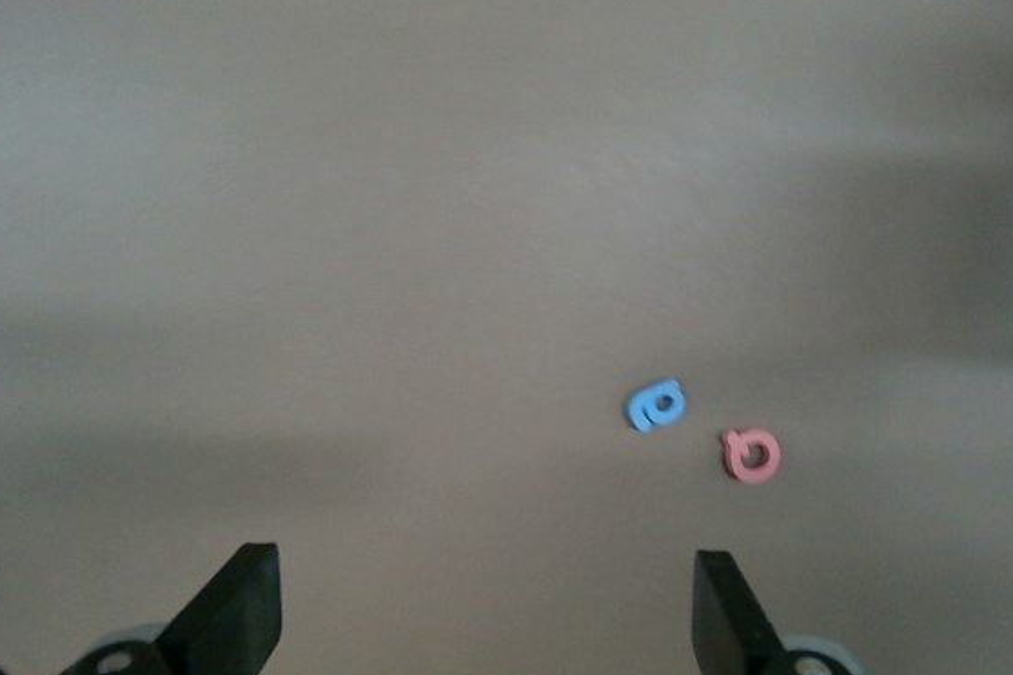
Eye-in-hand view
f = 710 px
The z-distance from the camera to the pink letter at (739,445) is 0.420 m.
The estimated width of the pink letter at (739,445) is 0.034 m.
